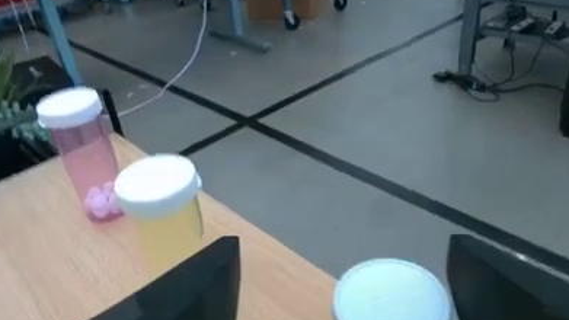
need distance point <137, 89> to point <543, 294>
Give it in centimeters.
303
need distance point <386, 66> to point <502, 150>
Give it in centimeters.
104
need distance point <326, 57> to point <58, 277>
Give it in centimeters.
297
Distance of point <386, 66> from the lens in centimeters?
286
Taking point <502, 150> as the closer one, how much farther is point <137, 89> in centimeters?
90
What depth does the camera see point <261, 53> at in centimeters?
322
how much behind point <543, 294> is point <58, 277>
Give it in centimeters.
14
